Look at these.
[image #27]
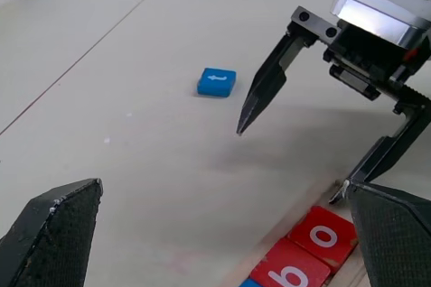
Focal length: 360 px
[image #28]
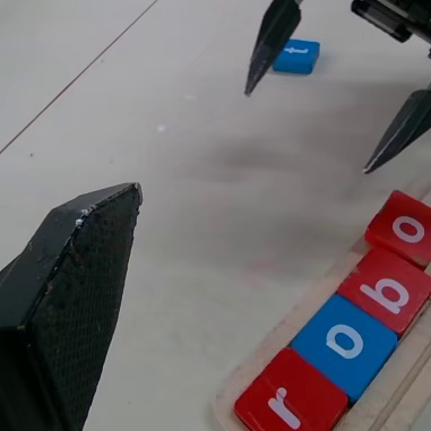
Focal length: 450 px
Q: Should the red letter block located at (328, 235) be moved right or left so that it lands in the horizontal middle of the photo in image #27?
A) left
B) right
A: A
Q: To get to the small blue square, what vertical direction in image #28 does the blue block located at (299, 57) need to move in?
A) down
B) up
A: A
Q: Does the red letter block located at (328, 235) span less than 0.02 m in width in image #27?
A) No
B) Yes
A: A
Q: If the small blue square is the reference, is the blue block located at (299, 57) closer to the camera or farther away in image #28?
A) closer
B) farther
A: B
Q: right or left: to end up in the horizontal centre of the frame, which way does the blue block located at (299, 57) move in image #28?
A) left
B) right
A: A
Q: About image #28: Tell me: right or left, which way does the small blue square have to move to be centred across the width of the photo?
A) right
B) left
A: B
